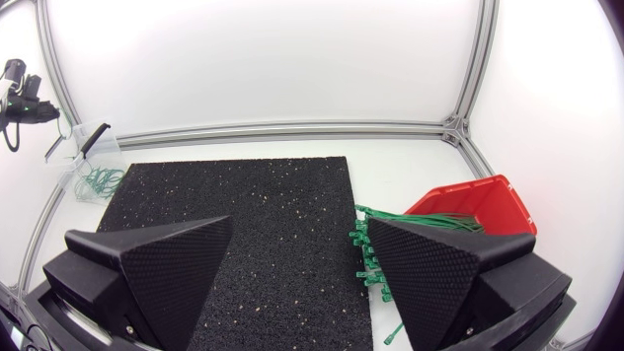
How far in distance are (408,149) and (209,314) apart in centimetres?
57.5

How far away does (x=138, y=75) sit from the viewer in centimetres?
43.9

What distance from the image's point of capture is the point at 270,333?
0.26 metres

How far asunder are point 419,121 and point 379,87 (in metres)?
0.17

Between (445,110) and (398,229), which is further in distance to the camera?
(445,110)

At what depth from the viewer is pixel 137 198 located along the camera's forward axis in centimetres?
41.7

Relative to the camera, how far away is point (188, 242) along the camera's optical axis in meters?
0.06

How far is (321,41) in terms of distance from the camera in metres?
0.44

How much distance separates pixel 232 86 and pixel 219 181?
0.794 feet

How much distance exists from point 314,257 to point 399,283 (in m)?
0.29

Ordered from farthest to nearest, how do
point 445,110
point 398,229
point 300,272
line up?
point 445,110, point 300,272, point 398,229

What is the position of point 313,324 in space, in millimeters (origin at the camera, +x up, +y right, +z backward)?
(-217, 4, -273)

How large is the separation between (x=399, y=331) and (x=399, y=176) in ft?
1.08

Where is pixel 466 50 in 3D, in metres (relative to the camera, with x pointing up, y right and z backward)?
(0.323, 0.417, -0.422)

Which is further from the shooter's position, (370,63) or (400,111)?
(400,111)

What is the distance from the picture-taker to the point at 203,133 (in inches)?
21.76

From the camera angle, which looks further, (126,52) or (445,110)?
(445,110)

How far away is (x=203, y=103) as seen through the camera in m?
0.53

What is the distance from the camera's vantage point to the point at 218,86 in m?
0.50

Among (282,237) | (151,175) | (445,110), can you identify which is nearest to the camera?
(282,237)

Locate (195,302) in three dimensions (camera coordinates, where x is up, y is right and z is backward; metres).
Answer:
(-0.048, -0.042, -0.066)

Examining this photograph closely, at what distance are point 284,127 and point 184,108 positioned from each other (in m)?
0.30

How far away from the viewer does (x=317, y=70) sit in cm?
48.9
